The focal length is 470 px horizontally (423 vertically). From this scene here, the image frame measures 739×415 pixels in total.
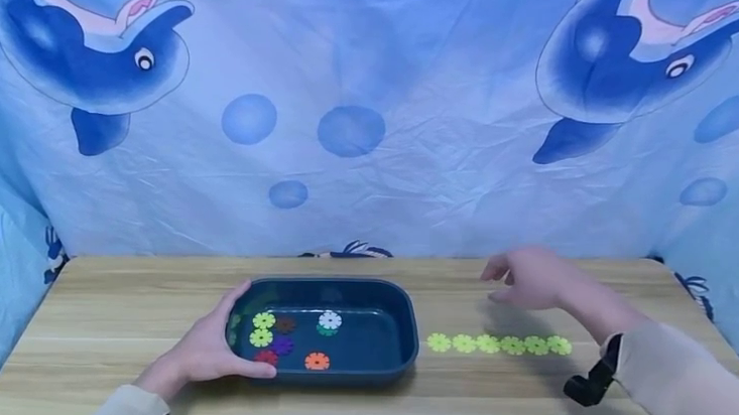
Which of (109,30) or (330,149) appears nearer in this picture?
(109,30)

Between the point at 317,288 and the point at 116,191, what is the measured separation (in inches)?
13.58

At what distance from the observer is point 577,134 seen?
66.0 cm

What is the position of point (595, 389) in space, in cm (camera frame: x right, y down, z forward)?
(21.5, 19.4, 46.3)

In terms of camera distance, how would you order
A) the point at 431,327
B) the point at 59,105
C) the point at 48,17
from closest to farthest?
the point at 48,17 < the point at 59,105 < the point at 431,327

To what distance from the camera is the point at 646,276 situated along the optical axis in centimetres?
82.2

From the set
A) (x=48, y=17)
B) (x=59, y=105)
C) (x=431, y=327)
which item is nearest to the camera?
(x=48, y=17)

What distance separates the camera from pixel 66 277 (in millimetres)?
711

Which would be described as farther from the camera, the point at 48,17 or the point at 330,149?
the point at 330,149

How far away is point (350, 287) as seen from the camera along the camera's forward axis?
710 mm

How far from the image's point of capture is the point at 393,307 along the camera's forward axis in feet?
2.27

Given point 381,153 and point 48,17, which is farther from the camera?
point 381,153

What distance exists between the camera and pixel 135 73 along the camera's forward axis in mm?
541

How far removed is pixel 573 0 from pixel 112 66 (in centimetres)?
51.5

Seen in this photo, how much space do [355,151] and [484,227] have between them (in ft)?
0.85

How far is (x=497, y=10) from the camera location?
537 mm

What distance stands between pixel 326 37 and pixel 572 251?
21.59 inches

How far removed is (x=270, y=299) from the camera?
686 mm

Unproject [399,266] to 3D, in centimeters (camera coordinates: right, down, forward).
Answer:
(4.9, 11.1, 79.2)

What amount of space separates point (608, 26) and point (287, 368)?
58.9 centimetres

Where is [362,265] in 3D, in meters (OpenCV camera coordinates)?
(-0.012, 0.108, 0.782)

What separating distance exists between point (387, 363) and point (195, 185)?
0.39m

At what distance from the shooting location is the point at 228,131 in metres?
0.61
